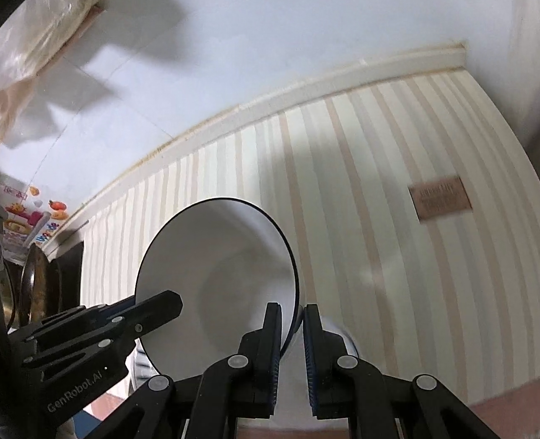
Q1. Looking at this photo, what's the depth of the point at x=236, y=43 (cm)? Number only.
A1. 29.1

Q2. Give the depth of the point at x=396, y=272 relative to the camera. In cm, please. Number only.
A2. 26.0

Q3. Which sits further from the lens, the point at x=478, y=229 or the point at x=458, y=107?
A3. point at x=458, y=107

